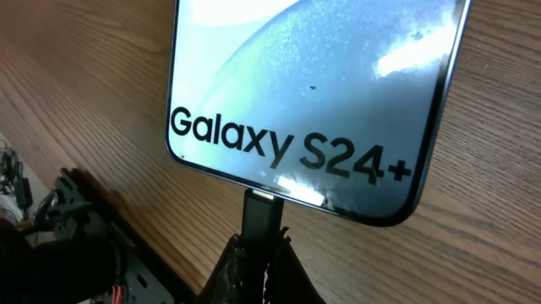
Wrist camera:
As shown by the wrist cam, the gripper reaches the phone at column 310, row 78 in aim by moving up.
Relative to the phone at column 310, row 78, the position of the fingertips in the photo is lower.
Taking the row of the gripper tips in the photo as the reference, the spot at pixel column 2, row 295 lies below it.
